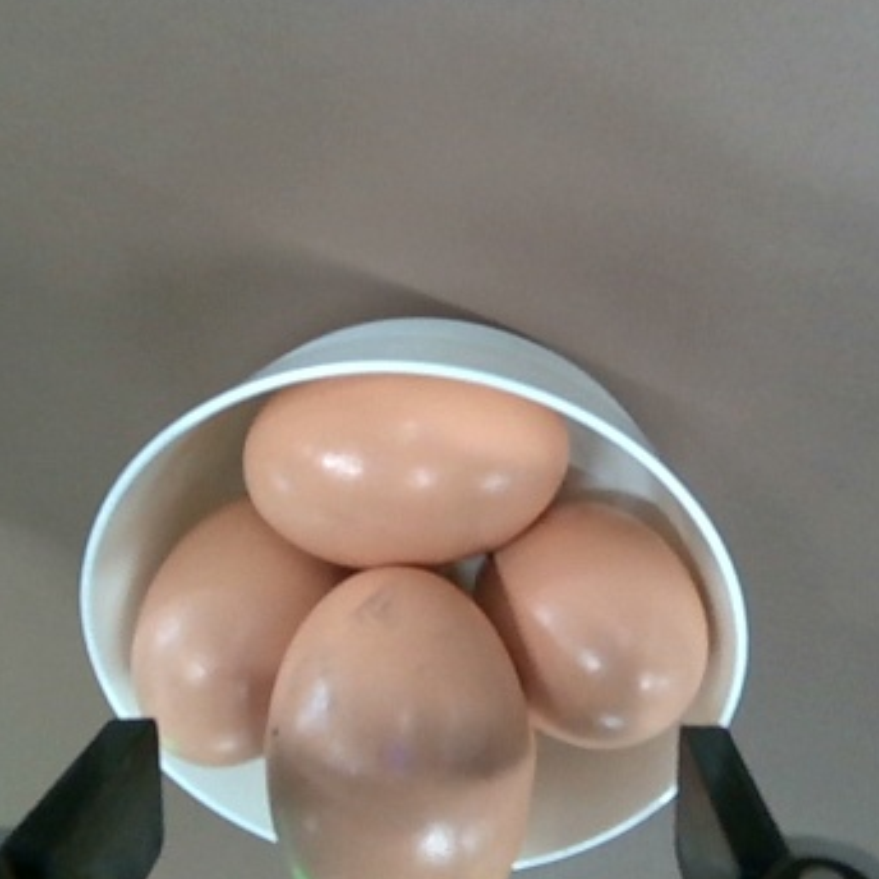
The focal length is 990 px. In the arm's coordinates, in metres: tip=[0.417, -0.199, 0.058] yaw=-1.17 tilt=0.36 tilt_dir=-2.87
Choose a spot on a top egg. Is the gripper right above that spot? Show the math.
Top egg: at (397, 737)
Going straight down, the gripper lands at: (426, 754)
Error right in the image ≈ -0.003 m
Error up in the image ≈ 0.012 m
Image right, in the arm's axes = (cos(yaw), sin(yaw)) = (cos(-1.17), sin(-1.17)) = (0.390, -0.921)
Image up, in the arm's axes = (-sin(yaw), cos(yaw)) = (0.921, 0.390)
Move = error right · image right + error up · image up = -0.003 · (0.390, -0.921) + 0.012 · (0.921, 0.390) = (0.010, 0.007) m
Target = tip + move = (0.417, -0.199) + (0.010, 0.007) = (0.427, -0.192) m
Length of the move = √(0.010² + 0.007²) = 0.012 m
Lined up (within 0.02 m)? 0.012 < 0.02, so yes
